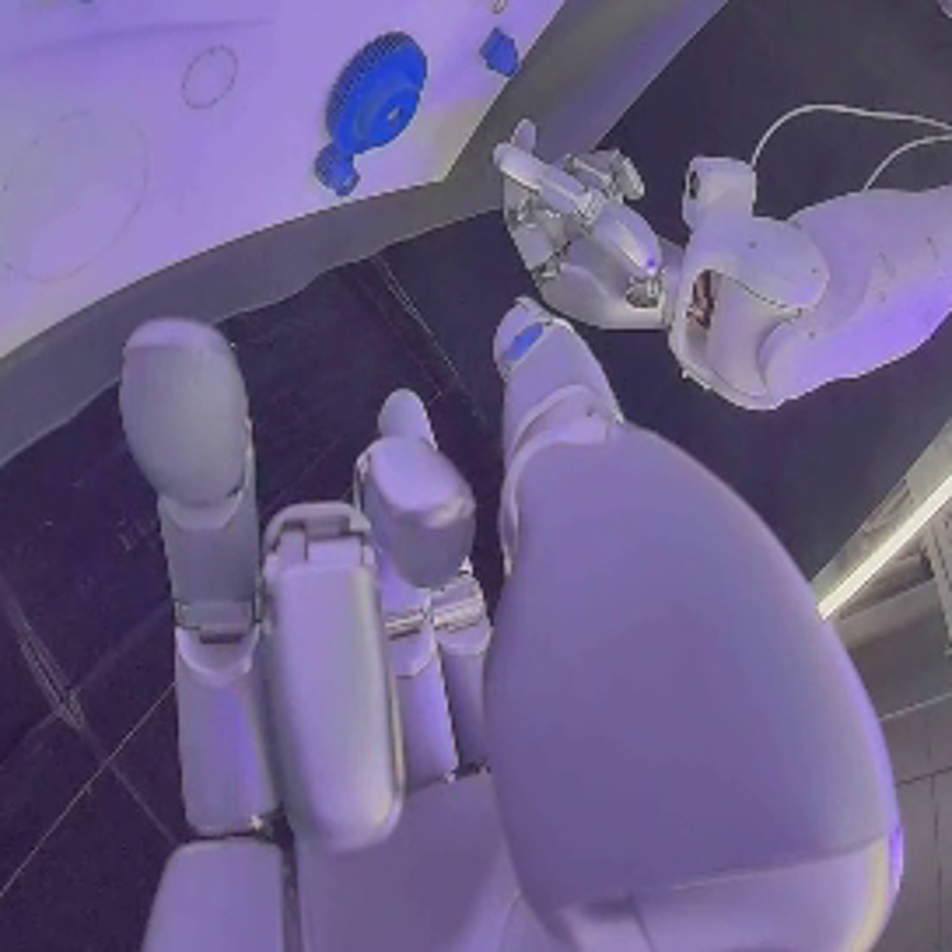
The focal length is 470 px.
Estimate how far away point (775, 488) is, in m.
1.100
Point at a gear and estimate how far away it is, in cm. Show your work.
Location: (376, 92)
Opposite edges: (340, 147), (416, 42)
Size in pixels = √((416 − 340)² + (147 − 42)²) = 130 px
True size ≈ 5.9 cm
Depth = focal length × true size ÷ size in pixels = 470 × 5.9 ÷ 130 = 21.3 cm
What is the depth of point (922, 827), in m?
1.906
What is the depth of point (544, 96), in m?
0.391
